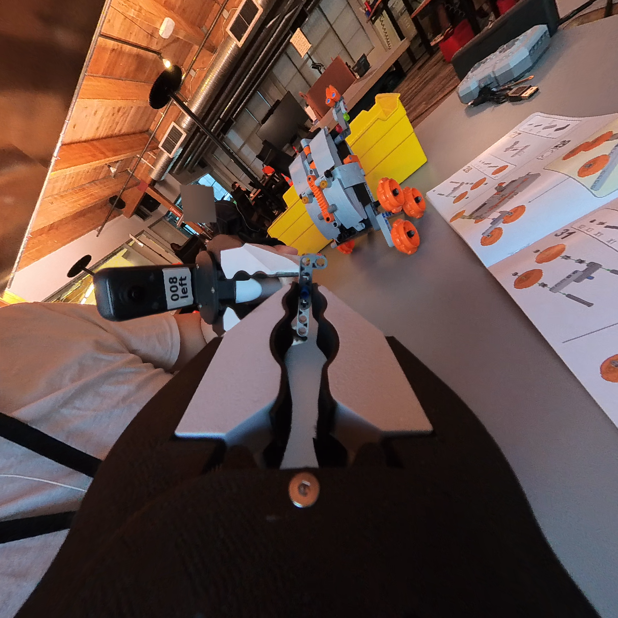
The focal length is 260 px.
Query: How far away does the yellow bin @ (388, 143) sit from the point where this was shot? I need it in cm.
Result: 38.7
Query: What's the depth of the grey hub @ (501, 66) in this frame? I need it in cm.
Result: 34.7
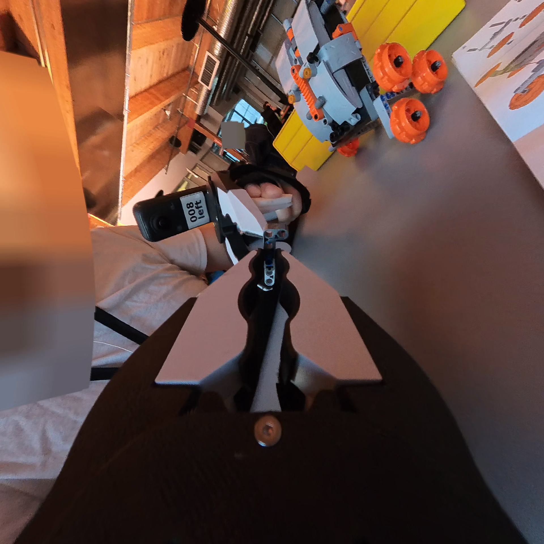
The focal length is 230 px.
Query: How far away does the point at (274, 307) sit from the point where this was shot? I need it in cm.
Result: 29.6
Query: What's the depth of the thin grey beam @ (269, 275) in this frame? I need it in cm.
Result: 15.2
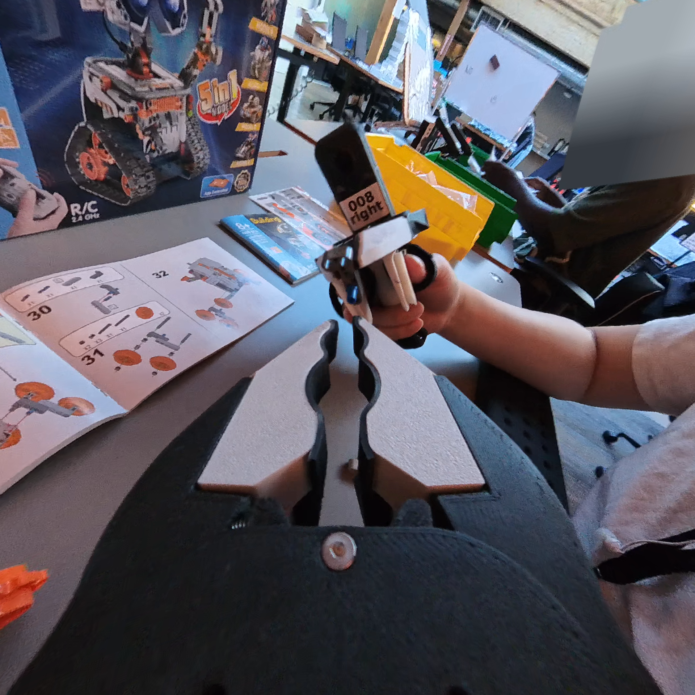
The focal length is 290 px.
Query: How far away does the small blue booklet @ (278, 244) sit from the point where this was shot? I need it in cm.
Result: 37.3
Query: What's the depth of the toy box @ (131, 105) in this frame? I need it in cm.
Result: 24.3
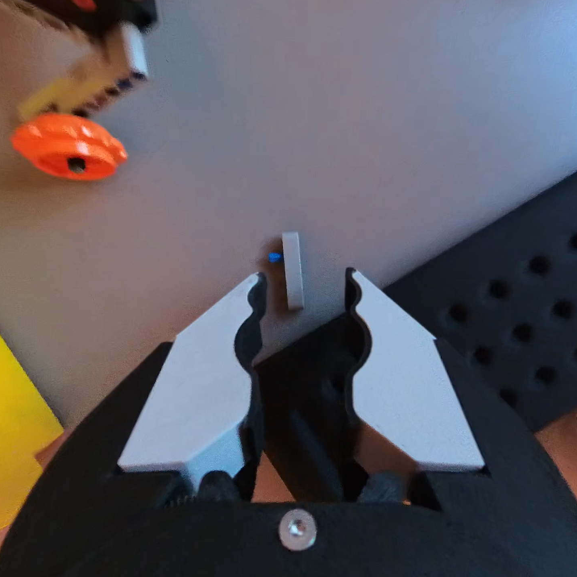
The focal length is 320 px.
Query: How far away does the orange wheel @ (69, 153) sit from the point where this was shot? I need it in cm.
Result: 14.0
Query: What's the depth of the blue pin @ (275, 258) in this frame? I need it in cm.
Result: 16.4
